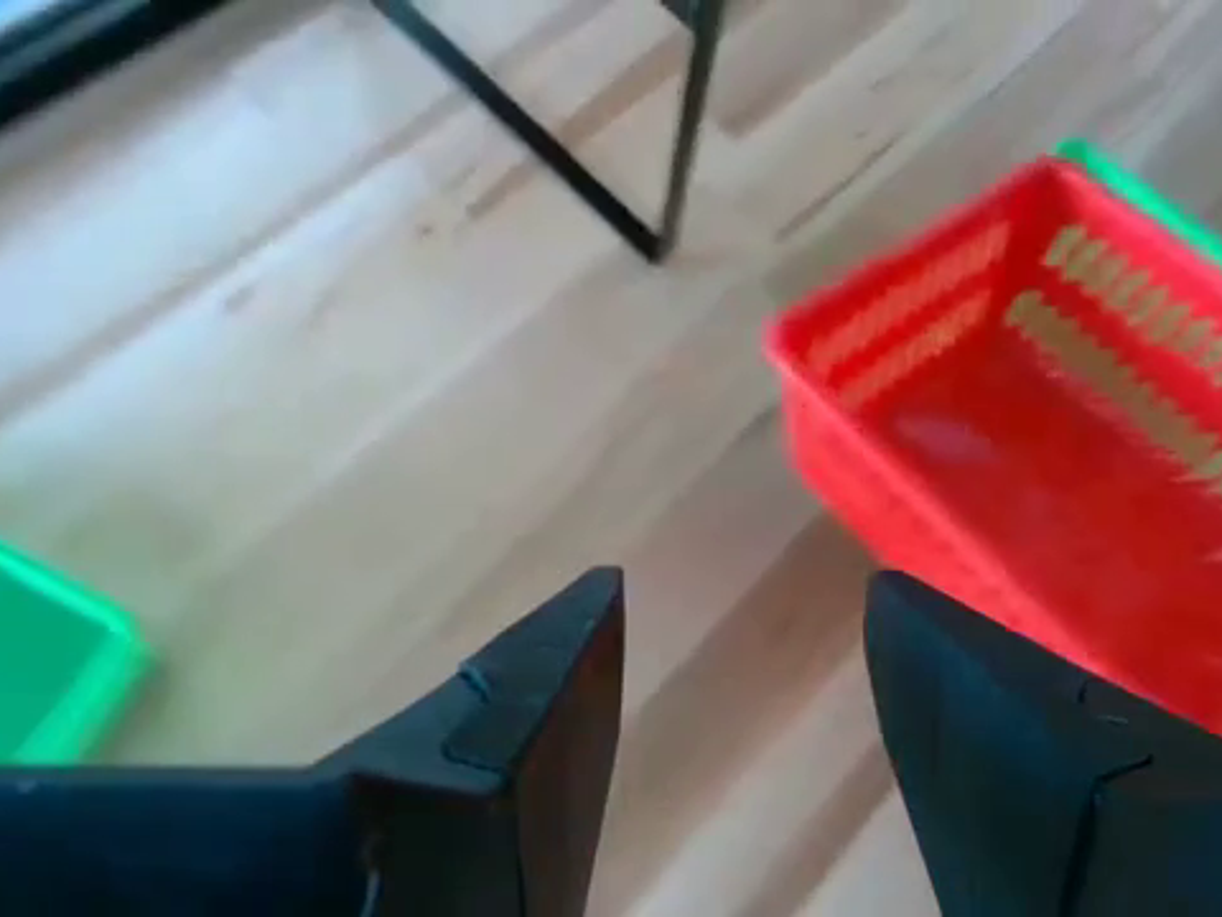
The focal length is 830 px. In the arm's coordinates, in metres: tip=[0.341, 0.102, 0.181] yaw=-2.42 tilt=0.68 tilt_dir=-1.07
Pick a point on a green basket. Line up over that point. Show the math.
Green basket: at (3, 653)
Spot straight below the gripper: (624, 686)
Gap right in the picture ≈ -0.201 m
Gap up in the picture ≈ 0.009 m
Picture right, in the arm's axes = (cos(yaw), sin(yaw)) = (cos(-2.42), sin(-2.42)) = (-0.751, -0.661)
Picture up, in the arm's axes = (-sin(yaw), cos(yaw)) = (0.661, -0.751)
Move = gap right × picture right + gap up × picture up = -0.201 × (-0.751, -0.661) + 0.009 × (0.661, -0.751) = (0.157, 0.126) m
New position = tip + move = (0.341, 0.102) + (0.157, 0.126) = (0.498, 0.228) m
Distance to move = √(0.157² + 0.126²) = 0.201 m
Lined up already (within 0.02 m)? 0.201 ≥ 0.02, so no
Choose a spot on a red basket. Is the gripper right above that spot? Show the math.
Red basket: at (1095, 447)
Spot straight below the gripper: (624, 686)
Gap right in the picture ≈ 0.190 m
Gap up in the picture ≈ 0.094 m
Picture right, in the arm's axes = (cos(yaw), sin(yaw)) = (cos(-2.42), sin(-2.42)) = (-0.751, -0.661)
Picture up, in the arm's axes = (-sin(yaw), cos(yaw)) = (0.661, -0.751)
Move = gap right × picture right + gap up × picture up = 0.190 × (-0.751, -0.661) + 0.094 × (0.661, -0.751) = (-0.081, -0.196) m
New position = tip + move = (0.341, 0.102) + (-0.081, -0.196) = (0.260, -0.094) m
Distance to move = √((-0.081)² + (-0.196)²) = 0.212 m
Lined up (within 0.02 m)? 0.212 ≥ 0.02, so no
